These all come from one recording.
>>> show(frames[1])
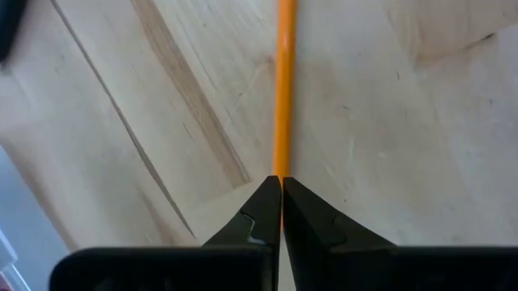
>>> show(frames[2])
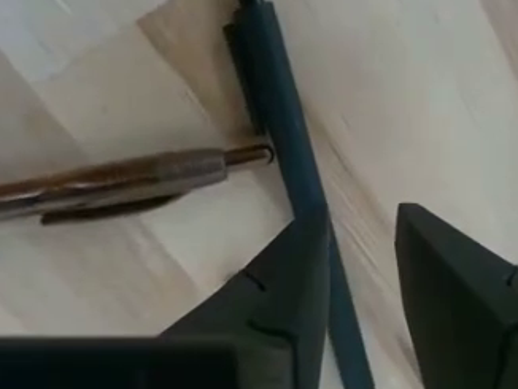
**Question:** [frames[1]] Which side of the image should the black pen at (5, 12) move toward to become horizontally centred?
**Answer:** Right

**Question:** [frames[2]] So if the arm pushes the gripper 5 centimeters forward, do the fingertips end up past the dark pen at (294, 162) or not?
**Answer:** Yes

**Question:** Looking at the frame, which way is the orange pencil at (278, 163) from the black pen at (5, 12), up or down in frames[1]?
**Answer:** Down

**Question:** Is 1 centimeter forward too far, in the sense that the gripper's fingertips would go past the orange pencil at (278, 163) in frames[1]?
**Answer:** No

